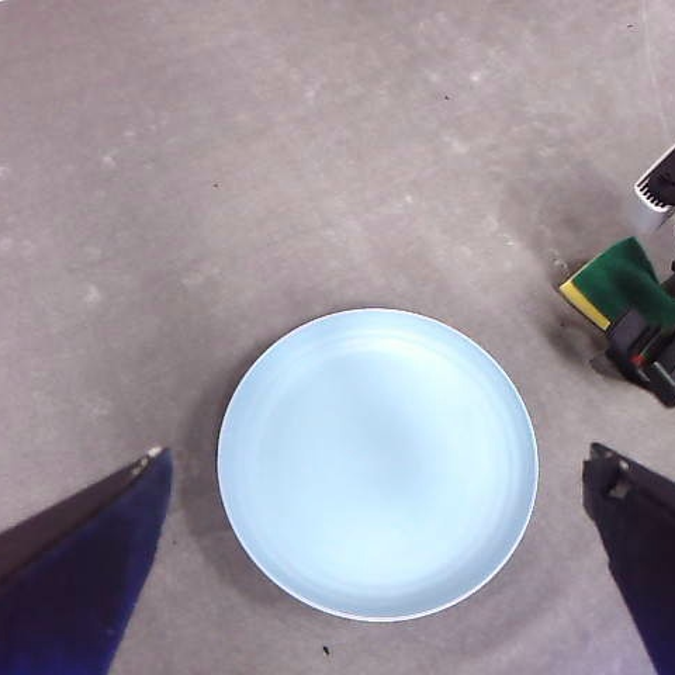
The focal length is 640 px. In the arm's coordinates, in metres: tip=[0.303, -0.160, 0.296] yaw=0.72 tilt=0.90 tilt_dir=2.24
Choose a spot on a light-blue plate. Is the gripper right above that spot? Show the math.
Light-blue plate: at (338, 442)
Spot straight below the gripper: (352, 632)
Gap right in the image ≈ -0.011 m
Gap up in the image ≈ 0.113 m
Image right, in the arm's axes = (cos(yaw), sin(yaw)) = (cos(0.72), sin(0.72)) = (0.752, 0.659)
Image up, in the arm's axes = (-sin(yaw), cos(yaw)) = (-0.659, 0.752)
Move = gap right × image right + gap up × image up = -0.011 × (0.752, 0.659) + 0.113 × (-0.659, 0.752) = (-0.083, 0.078) m
New position = tip + move = (0.303, -0.160) + (-0.083, 0.078) = (0.220, -0.082) m
Length of the move = √((-0.083)² + 0.078²) = 0.114 m
Lined up (within 0.02 m)? 0.114 ≥ 0.02, so no
